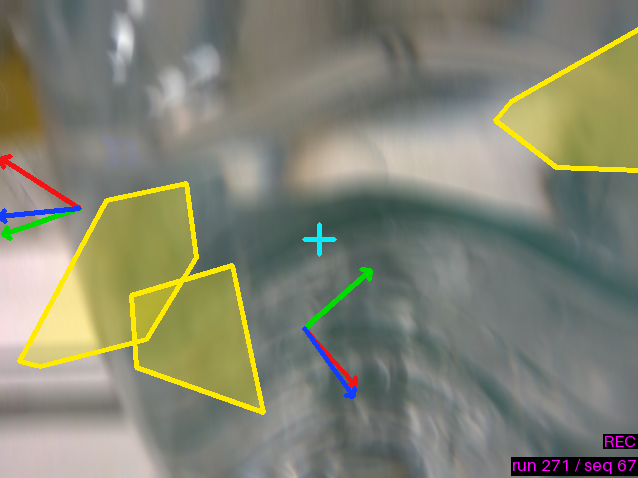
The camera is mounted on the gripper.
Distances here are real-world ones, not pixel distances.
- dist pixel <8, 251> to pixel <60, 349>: 18.1 cm
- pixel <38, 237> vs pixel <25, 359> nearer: pixel <25, 359>
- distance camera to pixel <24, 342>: 31.4 cm
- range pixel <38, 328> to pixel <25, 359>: 2.8 cm
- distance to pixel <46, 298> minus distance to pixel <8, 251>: -5.8 cm
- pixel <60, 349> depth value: 30.4 cm
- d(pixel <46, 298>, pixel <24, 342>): 5.0 cm
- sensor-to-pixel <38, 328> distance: 32.5 cm
